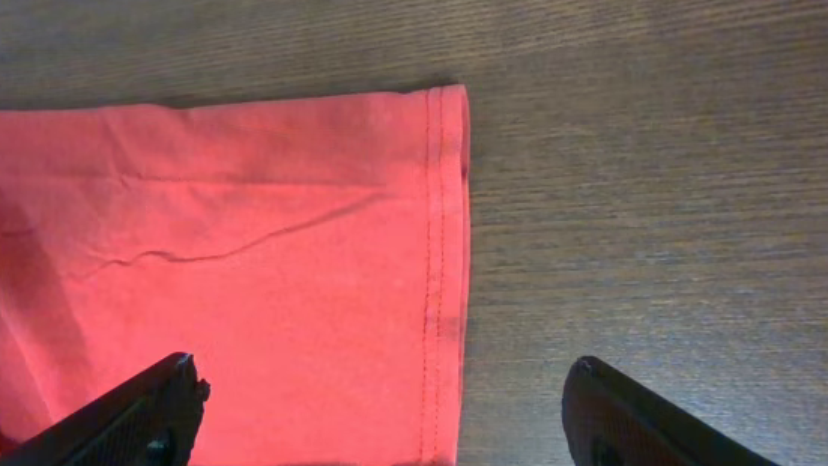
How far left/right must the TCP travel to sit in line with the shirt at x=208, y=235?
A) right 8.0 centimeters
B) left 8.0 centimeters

B

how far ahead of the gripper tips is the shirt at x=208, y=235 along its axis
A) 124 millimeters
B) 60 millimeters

A

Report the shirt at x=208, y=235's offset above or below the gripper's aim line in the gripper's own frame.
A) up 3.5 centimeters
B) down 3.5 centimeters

B

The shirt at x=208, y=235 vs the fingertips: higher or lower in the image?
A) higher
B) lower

A

